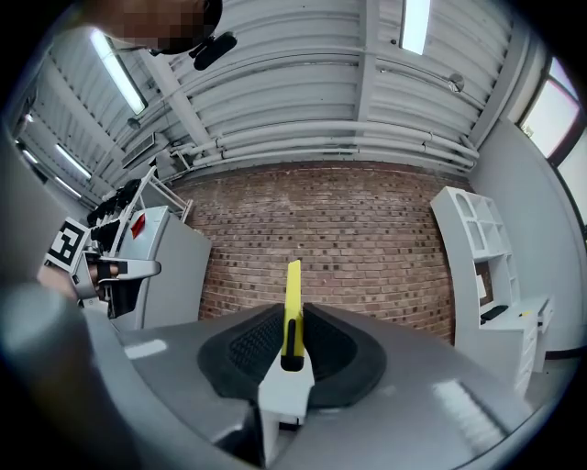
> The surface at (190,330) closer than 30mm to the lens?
no
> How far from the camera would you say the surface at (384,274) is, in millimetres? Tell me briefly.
The surface at (384,274) sits 938mm from the camera.
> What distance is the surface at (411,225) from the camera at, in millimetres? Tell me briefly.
The surface at (411,225) appears at a camera distance of 1058mm.
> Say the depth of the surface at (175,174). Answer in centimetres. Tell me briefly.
From the lens, the surface at (175,174) is about 158.4cm away.
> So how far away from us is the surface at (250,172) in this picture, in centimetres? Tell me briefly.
The surface at (250,172) sits 156.0cm from the camera.
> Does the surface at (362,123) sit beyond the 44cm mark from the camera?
yes
